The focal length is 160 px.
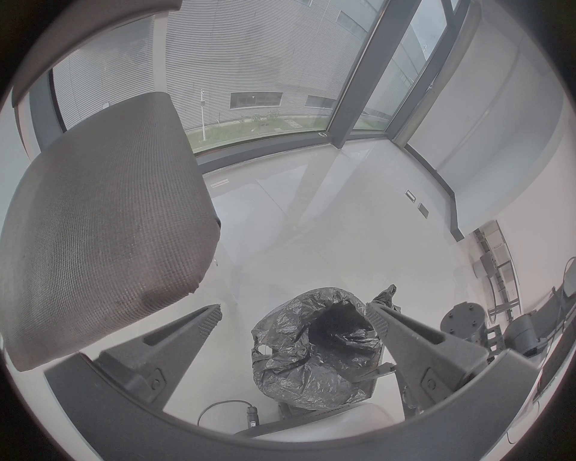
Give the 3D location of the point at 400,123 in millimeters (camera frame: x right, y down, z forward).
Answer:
(1503, -1450, 1540)

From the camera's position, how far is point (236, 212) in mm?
587

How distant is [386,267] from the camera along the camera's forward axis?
0.627 metres

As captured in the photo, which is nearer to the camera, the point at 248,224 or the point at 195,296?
the point at 195,296

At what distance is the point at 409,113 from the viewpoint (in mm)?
1382

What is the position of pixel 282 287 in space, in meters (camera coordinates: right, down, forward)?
(-0.022, 0.178, 0.484)

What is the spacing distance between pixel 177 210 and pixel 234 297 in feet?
1.398

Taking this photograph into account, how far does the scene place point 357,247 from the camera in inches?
25.24

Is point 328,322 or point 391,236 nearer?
point 328,322

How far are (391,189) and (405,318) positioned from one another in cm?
123.7

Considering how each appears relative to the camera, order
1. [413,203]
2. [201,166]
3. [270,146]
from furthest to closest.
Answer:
[413,203]
[270,146]
[201,166]

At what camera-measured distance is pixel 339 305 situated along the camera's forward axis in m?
0.286

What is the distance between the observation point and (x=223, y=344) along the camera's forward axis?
35.4cm

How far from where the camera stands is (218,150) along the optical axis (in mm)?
651

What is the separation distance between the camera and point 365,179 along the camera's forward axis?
3.195ft

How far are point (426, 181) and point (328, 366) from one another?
218.7cm

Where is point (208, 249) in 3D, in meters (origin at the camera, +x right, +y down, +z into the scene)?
(-0.044, 0.010, 0.080)

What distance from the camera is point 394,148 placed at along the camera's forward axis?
166.9 cm

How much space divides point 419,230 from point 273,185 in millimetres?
999

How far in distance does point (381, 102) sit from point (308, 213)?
5.149 feet

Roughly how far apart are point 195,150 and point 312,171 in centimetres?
60.6

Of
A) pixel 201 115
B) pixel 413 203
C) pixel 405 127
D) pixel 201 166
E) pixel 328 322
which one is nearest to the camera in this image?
pixel 328 322

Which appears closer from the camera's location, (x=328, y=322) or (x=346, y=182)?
(x=328, y=322)
